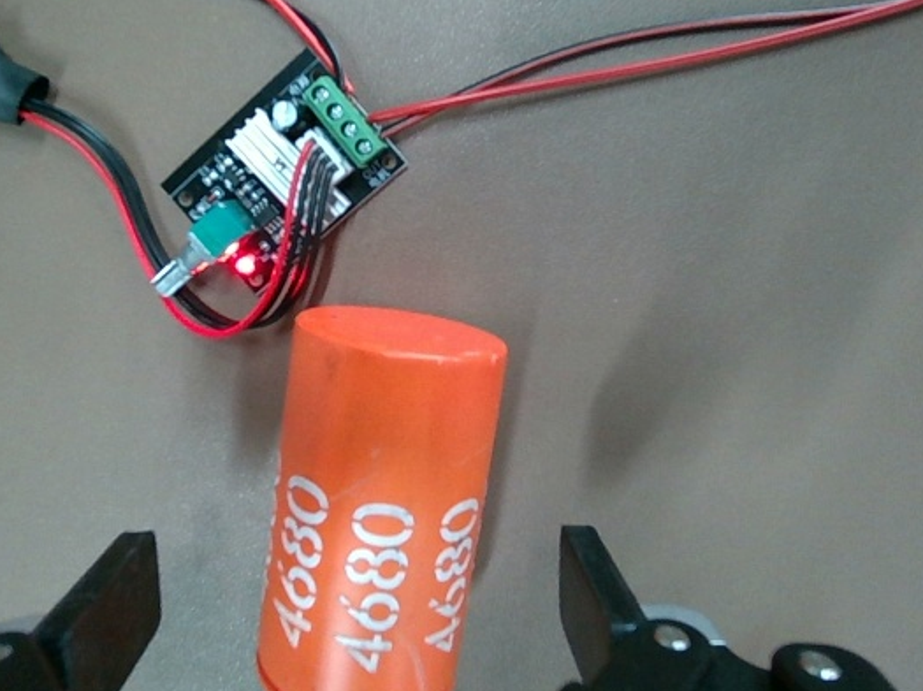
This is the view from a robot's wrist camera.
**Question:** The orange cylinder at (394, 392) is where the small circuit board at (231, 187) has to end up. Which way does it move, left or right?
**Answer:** right

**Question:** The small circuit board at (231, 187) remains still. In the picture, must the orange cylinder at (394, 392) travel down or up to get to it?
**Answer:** up

